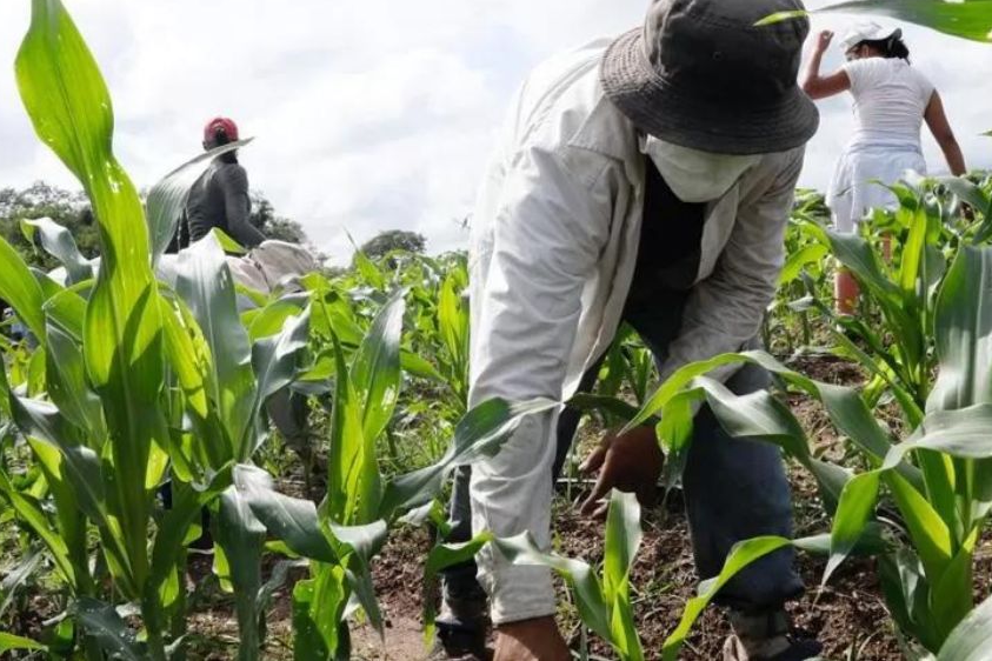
Q: Say which is nearer to the lens: the hat brim seen at (700, 111) or the blue jeans.
A: The hat brim
Q: what is distance between the gray bucket hat seen at (714, 62) and the blue jeans seen at (710, 499)
A: 3 ft
Q: Give me a length estimate for the hat brim seen at (700, 111).
A: 1 ft
Q: Quick one: is the blue jeans under 1 ft wide?
A: No
